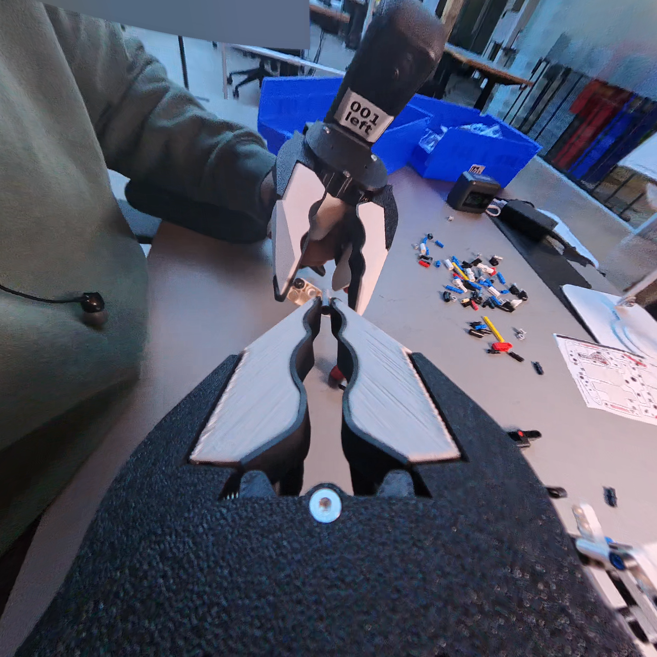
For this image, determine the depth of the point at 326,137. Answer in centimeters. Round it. 21 cm.
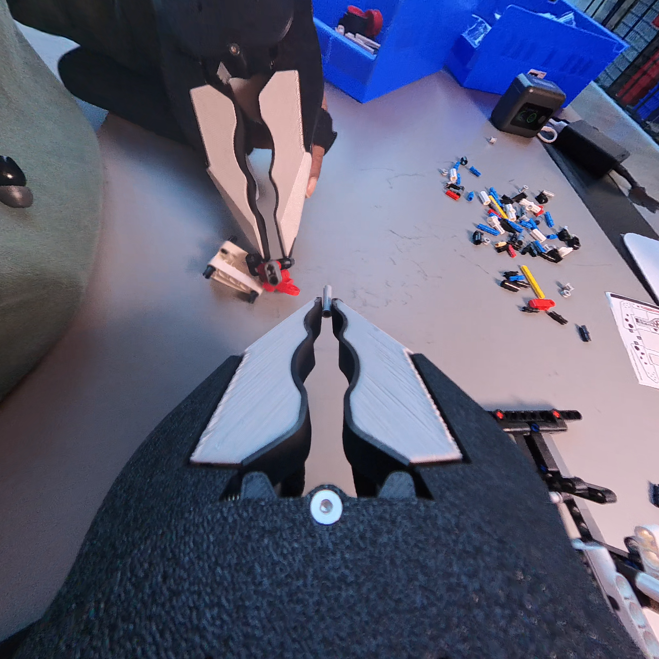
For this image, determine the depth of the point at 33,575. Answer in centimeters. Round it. 11 cm.
